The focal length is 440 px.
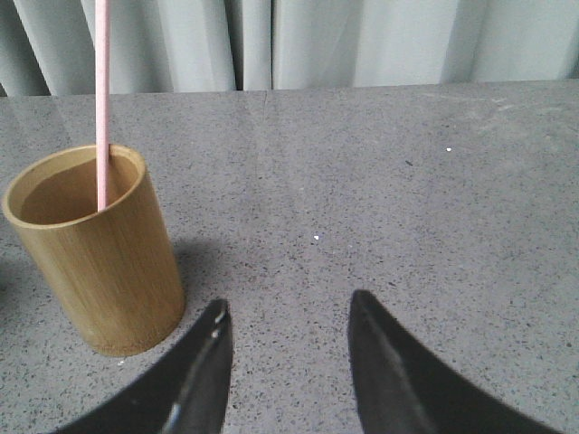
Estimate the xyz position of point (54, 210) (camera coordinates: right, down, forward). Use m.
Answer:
(-0.152, 0.002, 0.294)

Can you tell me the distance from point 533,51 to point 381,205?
0.365 m

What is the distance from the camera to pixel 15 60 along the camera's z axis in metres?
0.638

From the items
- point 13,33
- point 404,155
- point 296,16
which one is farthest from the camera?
point 13,33

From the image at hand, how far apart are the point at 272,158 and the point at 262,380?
0.266 m

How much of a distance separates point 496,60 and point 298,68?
0.279m

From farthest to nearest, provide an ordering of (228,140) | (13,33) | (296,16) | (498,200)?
(13,33) → (296,16) → (228,140) → (498,200)

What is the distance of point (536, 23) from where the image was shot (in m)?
0.586

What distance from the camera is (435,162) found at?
0.487 m

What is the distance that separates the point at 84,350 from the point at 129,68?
43.7 cm

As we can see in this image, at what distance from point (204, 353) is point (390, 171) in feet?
1.376

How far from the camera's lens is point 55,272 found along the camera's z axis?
257 mm

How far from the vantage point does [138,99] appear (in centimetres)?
63.0

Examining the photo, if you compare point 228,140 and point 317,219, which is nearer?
point 317,219

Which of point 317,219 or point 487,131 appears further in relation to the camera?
point 487,131

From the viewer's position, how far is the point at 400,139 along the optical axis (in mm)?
524

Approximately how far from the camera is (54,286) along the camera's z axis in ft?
0.888

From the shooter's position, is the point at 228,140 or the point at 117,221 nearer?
the point at 117,221

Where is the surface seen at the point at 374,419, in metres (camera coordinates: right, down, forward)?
(0.018, 0.042, 0.090)

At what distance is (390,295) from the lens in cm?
35.3

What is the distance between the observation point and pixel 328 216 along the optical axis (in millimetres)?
427

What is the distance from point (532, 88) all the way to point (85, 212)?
0.578 metres

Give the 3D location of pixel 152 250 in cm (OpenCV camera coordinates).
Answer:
(-8.4, 2.7, 28.1)
